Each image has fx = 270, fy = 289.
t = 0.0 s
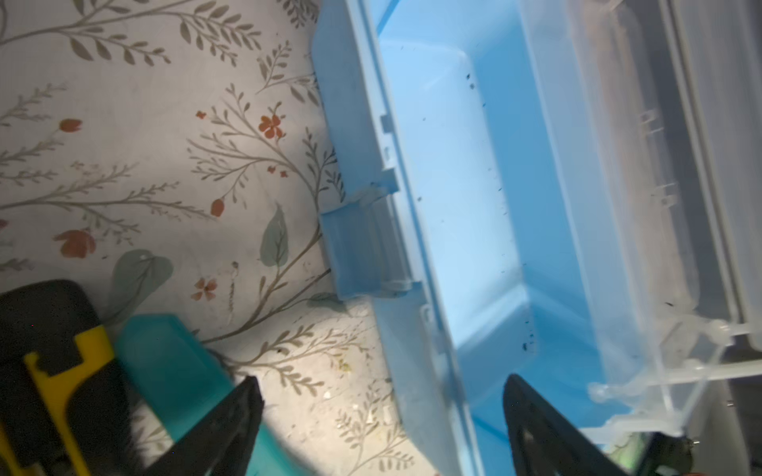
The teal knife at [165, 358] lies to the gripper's left.
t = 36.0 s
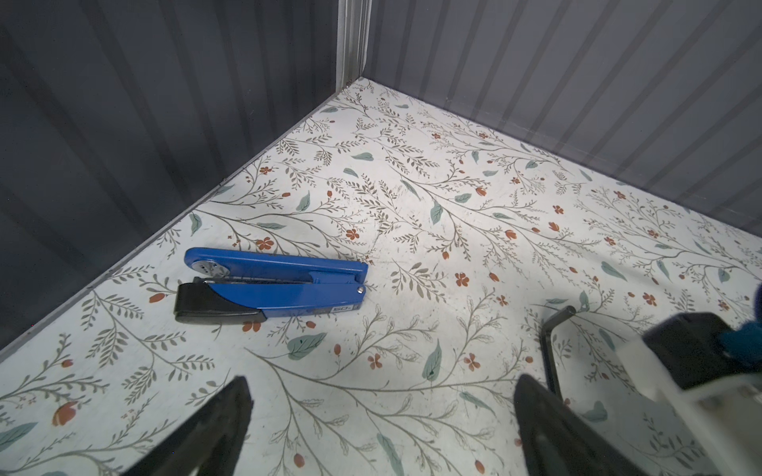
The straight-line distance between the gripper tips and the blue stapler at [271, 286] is 154 mm.
